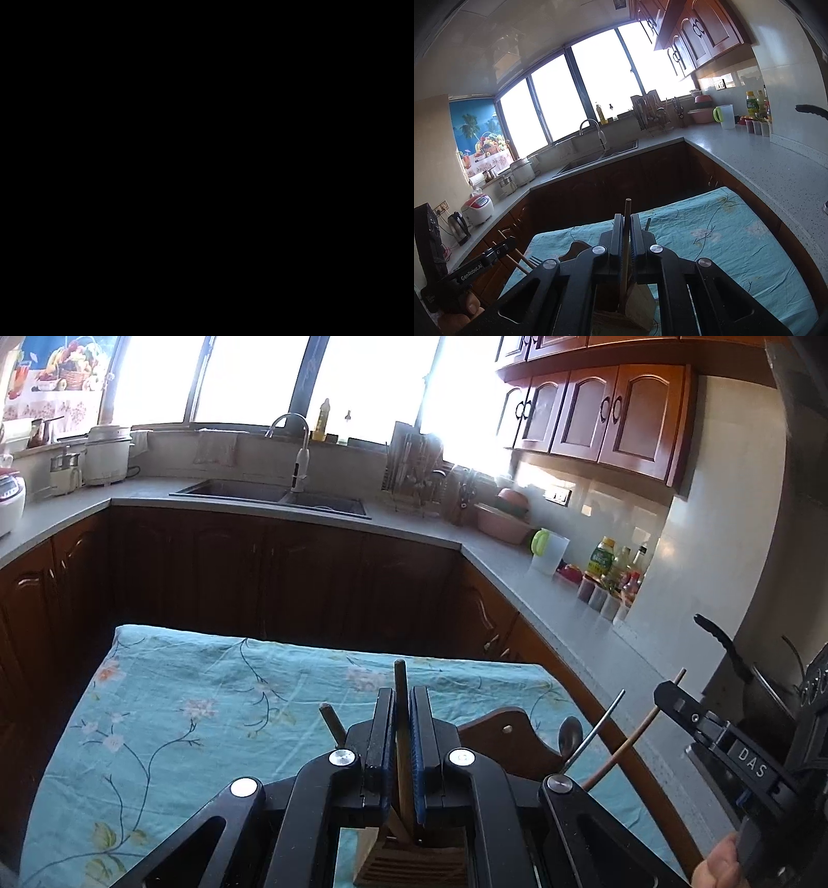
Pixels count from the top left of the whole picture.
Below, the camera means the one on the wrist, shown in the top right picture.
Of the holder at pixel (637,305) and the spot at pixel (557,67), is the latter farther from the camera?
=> yes
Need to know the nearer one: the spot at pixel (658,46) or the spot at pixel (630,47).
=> the spot at pixel (658,46)
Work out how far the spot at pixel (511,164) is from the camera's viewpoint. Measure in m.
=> roughly 1.54 m
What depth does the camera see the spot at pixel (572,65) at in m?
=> roughly 1.53 m
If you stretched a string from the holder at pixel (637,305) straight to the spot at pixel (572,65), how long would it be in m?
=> roughly 2.17 m
